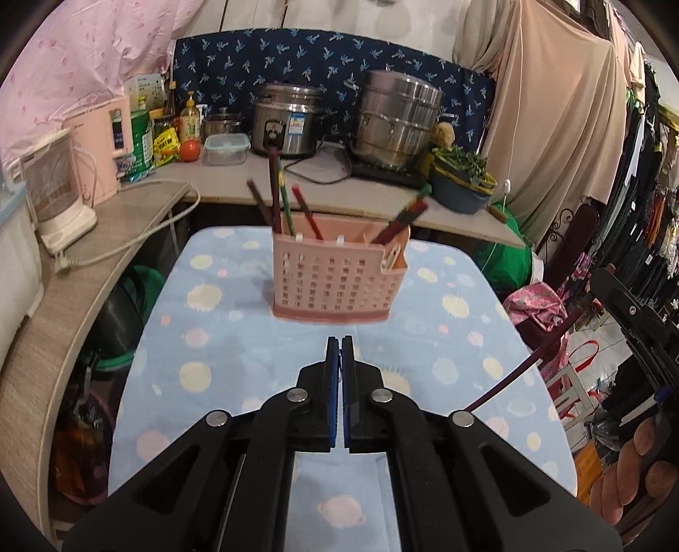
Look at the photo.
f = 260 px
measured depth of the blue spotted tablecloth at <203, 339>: 32.7 centimetres
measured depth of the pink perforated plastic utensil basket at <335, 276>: 33.6 centimetres
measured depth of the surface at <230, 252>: 47.8 centimetres
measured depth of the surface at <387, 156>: 75.4 centimetres
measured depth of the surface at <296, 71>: 80.9 centimetres
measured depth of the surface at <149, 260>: 60.8 centimetres
